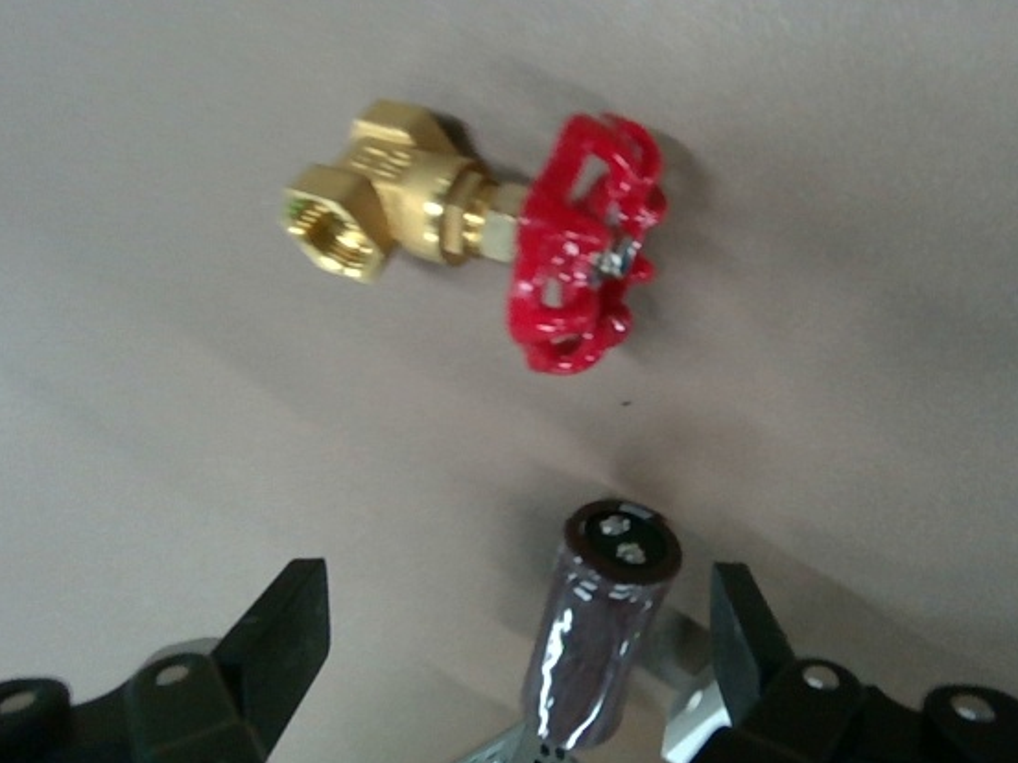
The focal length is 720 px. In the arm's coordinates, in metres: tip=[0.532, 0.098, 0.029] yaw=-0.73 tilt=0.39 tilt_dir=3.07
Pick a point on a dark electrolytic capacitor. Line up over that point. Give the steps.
Dark electrolytic capacitor: pixel (603, 623)
Where the gripper would land: (564, 523)
Error right in the picture ≈ 0.018 m
Error up in the picture ≈ -0.007 m
Picture right, in the arm's axes = (cos(yaw), sin(yaw)) = (cos(-0.73), sin(-0.73)) = (0.745, -0.667)
Picture up, in the arm's axes = (-sin(yaw), cos(yaw)) = (0.667, 0.745)
Move = error right · picture right + error up · picture up = 0.018 · (0.745, -0.667) + (-0.007) · (0.667, 0.745) = (0.009, -0.017) m
New position = tip + move = (0.532, 0.098) + (0.009, -0.017) = (0.541, 0.081) m
Length of the move = √(0.009² + (-0.017)²) = 0.019 m
Lined up to begin with (within 0.02 m)? 0.019 < 0.02, so yes
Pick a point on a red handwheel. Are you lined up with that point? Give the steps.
Red handwheel: pixel (576, 246)
Where the gripper would land: (564, 523)
Error right in the picture ≈ 0.019 m
Error up in the picture ≈ 0.087 m
Picture right, in the arm's axes = (cos(yaw), sin(yaw)) = (cos(-0.73), sin(-0.73)) = (0.745, -0.667)
Picture up, in the arm's axes = (-sin(yaw), cos(yaw)) = (0.667, 0.745)
Move = error right · picture right + error up · picture up = 0.019 · (0.745, -0.667) + 0.087 · (0.667, 0.745) = (0.072, 0.052) m
New position = tip + move = (0.532, 0.098) + (0.072, 0.052) = (0.604, 0.150) m
Length of the move = √(0.072² + 0.052²) = 0.089 m
Lined up (within 0.02 m)? 0.089 ≥ 0.02, so no
